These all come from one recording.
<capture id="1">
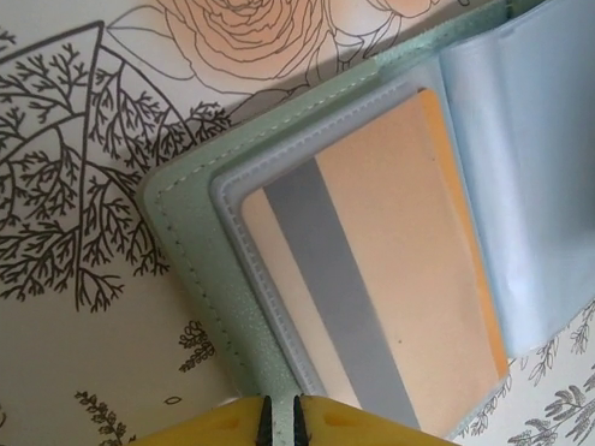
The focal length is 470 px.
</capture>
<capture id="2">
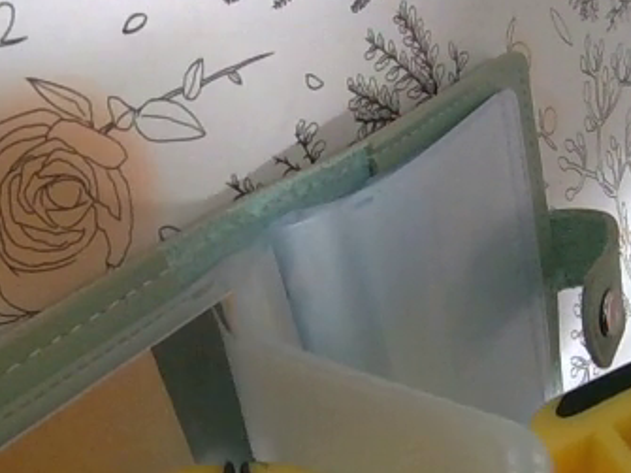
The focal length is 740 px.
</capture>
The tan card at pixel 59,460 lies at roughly 8.7 cm from the camera.
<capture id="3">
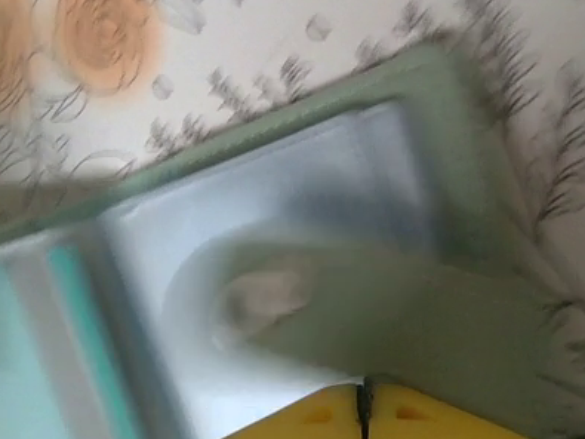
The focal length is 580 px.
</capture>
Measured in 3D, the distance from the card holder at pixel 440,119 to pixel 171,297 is 6.9 cm.
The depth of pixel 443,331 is 9.5 cm.
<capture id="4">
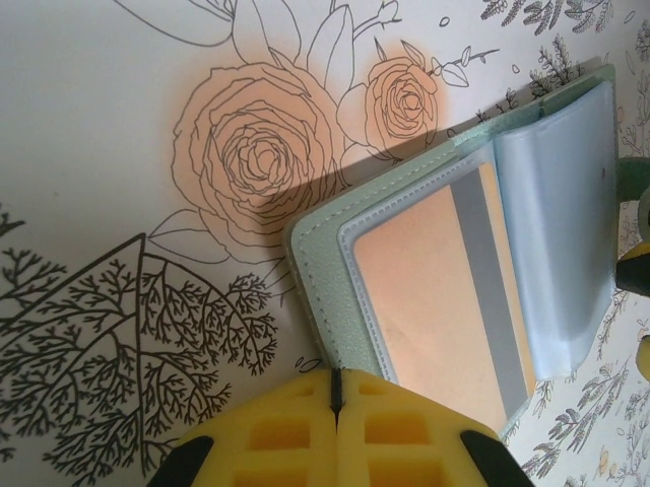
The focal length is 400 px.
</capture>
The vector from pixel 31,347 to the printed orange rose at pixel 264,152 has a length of 5.4 cm.
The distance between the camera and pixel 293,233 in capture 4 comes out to 8.3 cm.
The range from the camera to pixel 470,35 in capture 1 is 11.7 cm.
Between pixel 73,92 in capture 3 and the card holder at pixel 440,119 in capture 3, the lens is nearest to the card holder at pixel 440,119 in capture 3.
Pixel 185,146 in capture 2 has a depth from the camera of 10.5 cm.
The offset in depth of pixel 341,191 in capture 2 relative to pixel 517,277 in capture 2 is -4.5 cm.
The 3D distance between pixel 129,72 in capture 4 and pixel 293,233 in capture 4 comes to 4.1 cm.
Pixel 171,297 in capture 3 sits 12.6 cm from the camera.
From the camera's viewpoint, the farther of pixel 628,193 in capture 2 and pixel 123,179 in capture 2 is pixel 628,193 in capture 2.
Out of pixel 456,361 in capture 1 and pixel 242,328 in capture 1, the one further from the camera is pixel 456,361 in capture 1.
